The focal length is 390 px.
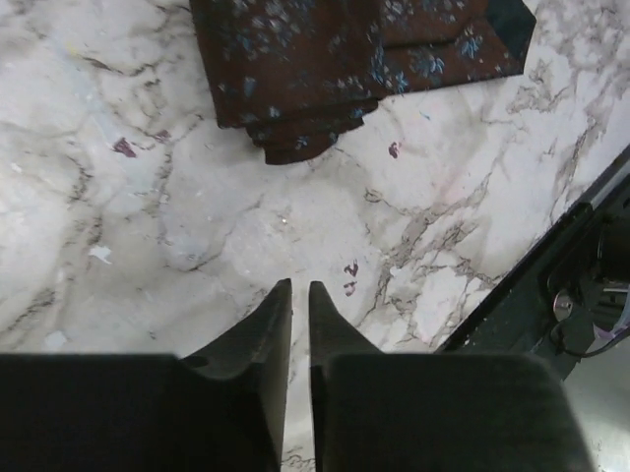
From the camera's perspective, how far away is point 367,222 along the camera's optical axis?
23.6 centimetres

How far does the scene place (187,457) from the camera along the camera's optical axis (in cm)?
4.2

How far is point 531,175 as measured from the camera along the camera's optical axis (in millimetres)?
319

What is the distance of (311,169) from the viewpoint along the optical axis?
21.4cm

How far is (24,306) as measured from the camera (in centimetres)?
15.2

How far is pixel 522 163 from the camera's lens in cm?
31.2

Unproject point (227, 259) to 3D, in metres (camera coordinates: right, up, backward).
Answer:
(-0.045, -0.009, -0.193)

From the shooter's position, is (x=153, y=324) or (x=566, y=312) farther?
(x=566, y=312)

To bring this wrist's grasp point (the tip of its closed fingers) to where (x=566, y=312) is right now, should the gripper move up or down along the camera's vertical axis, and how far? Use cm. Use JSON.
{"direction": "down", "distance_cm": 4.6}

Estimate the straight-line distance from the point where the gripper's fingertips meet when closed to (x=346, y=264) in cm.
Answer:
8.5

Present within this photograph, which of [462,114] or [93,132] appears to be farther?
[462,114]

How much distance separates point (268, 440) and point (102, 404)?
0.055m

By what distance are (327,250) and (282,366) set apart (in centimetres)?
12.3

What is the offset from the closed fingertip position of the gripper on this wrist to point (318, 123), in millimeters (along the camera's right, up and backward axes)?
(7, 65, -3)

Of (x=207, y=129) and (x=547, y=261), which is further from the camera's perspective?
(x=547, y=261)

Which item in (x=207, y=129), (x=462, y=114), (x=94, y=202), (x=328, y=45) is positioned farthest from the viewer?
(x=462, y=114)

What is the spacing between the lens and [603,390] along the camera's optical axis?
1.342 feet

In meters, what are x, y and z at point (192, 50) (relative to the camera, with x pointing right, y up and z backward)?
(-0.058, 0.088, -0.177)

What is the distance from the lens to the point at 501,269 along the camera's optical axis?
308 mm

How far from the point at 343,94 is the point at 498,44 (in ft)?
0.614

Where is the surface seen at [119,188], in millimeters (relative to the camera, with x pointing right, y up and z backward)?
(-86, 23, -166)

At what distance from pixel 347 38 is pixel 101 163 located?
0.373 ft

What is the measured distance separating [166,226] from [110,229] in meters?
0.023

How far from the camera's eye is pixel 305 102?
5.49 inches

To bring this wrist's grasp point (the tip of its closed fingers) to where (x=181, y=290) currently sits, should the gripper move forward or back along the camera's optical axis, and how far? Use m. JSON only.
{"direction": "forward", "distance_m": 0.034}

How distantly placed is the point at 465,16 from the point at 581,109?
0.604ft

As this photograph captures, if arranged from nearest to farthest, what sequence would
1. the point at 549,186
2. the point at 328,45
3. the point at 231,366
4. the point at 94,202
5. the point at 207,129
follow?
the point at 231,366
the point at 328,45
the point at 94,202
the point at 207,129
the point at 549,186
